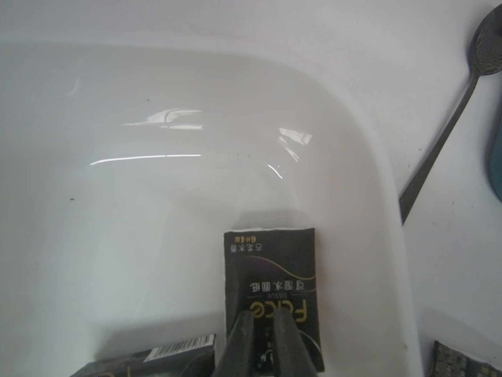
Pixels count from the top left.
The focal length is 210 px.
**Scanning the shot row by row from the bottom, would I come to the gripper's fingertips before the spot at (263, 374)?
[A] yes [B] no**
B

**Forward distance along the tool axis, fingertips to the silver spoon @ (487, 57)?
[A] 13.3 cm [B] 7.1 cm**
A

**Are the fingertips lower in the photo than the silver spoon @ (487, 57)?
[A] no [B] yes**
B

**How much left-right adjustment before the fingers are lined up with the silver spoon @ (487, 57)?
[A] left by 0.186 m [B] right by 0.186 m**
B

